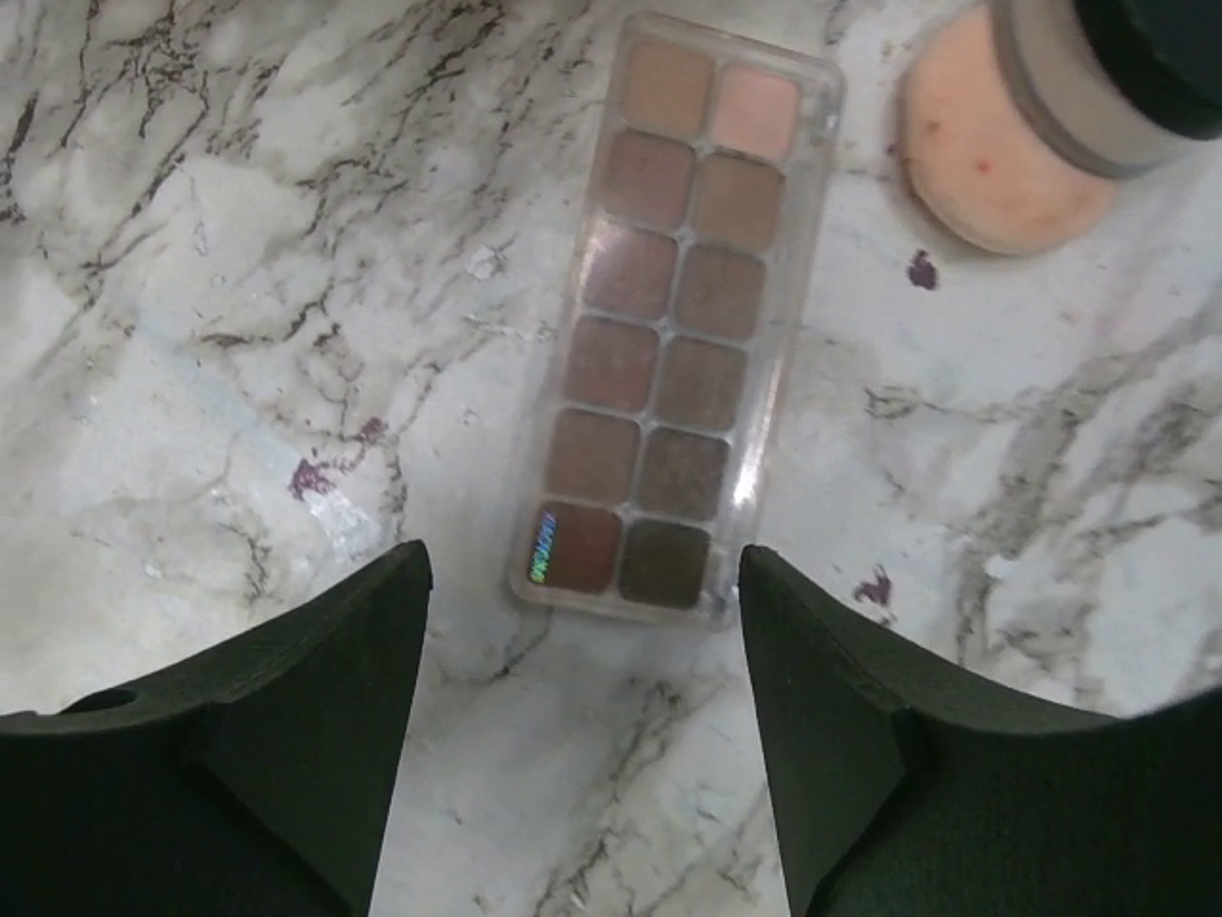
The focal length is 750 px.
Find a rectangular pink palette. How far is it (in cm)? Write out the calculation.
Location: (669, 316)
Edge pixels: (616, 615), (740, 36)
Span in the image = sqrt((740 - 616)^2 + (615 - 36)^2) = 592 px
Physical span ≈ 13.8 cm
Depth = focal length * physical span / span in the image = 750 * 13.8 / 592 = 17.5 cm
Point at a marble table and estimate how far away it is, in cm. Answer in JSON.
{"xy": [230, 287], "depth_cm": 16.2}
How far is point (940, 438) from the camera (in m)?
0.19
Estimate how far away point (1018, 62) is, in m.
0.16
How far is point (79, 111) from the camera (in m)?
0.16
